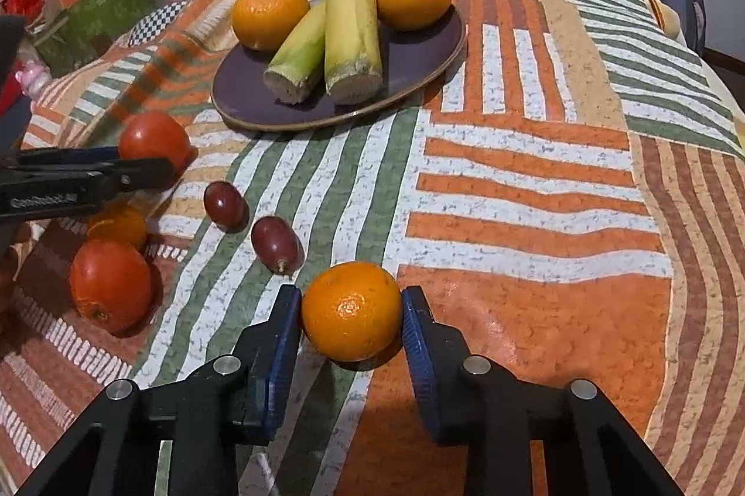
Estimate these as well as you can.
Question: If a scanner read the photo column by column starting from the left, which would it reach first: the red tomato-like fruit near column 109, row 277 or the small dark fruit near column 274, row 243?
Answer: The red tomato-like fruit

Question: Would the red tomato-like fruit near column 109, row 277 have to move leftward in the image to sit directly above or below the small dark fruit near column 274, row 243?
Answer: No

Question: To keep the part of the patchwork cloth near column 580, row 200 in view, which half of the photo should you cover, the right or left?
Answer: Left

